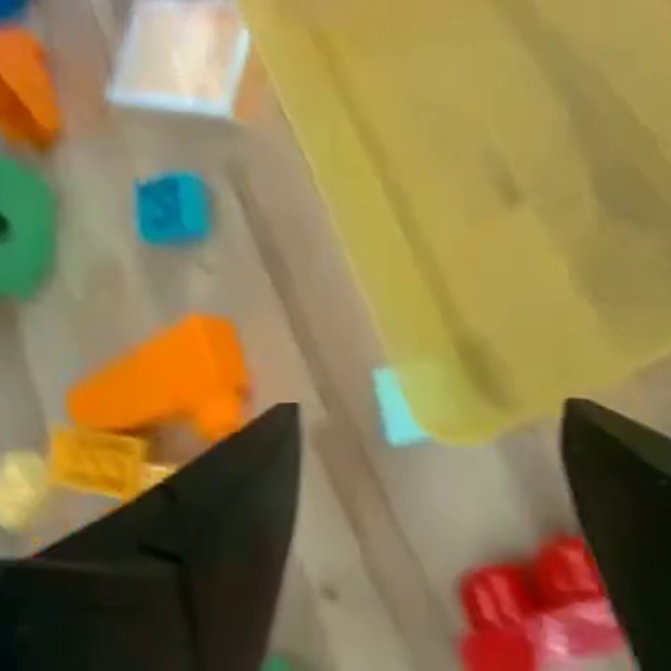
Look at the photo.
foreground pick, the yellow tray @ 610,168 vs the blue block @ 172,196: The yellow tray
estimated width of the blue block @ 172,196: 40 millimeters
